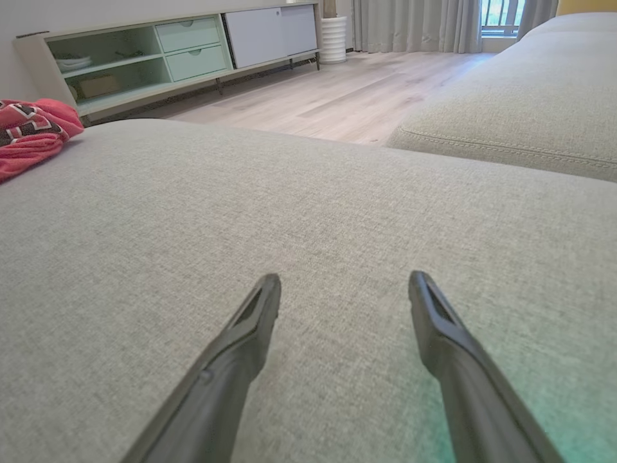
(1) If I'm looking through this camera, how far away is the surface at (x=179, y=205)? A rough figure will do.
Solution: Maybe 0.2 metres.
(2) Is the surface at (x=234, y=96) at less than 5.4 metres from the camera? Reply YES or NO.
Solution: YES.
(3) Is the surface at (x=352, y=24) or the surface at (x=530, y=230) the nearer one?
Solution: The surface at (x=530, y=230) is nearer.
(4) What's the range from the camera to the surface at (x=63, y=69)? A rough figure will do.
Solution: 1.7 metres, roughly.
